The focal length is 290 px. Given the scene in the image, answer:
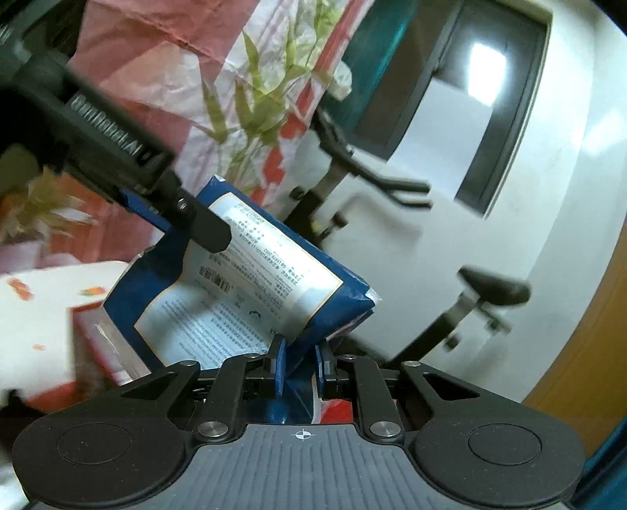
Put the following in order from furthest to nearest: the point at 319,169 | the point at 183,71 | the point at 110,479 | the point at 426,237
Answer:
the point at 319,169 → the point at 426,237 → the point at 183,71 → the point at 110,479

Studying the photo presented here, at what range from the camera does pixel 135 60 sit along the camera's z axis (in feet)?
1.039

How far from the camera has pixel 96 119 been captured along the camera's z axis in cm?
7.4

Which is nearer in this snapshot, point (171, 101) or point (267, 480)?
point (267, 480)

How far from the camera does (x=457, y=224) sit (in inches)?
39.89

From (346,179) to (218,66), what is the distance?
32.20 inches

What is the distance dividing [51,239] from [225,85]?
44.9 centimetres

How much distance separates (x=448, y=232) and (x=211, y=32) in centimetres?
102.5

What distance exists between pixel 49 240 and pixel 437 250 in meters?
1.194

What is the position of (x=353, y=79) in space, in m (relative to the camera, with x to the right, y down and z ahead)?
(0.285, -1.039, 1.297)

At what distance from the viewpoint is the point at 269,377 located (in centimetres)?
9.2

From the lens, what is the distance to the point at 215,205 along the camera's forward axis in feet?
0.566

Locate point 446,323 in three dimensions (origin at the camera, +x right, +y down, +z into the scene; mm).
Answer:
(446, 148, 804)

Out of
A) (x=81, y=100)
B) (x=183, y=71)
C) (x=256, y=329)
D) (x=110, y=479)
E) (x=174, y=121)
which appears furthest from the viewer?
(x=174, y=121)

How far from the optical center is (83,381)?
0.223 metres

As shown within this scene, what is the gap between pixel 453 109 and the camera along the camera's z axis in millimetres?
1063

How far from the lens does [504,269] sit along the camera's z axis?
0.941 metres

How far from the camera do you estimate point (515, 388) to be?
57.6 cm

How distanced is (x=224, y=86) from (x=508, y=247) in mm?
1091

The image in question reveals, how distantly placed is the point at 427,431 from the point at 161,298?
0.523 feet

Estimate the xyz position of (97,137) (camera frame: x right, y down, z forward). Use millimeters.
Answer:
(-72, -49, 77)

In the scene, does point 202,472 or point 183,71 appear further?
point 183,71
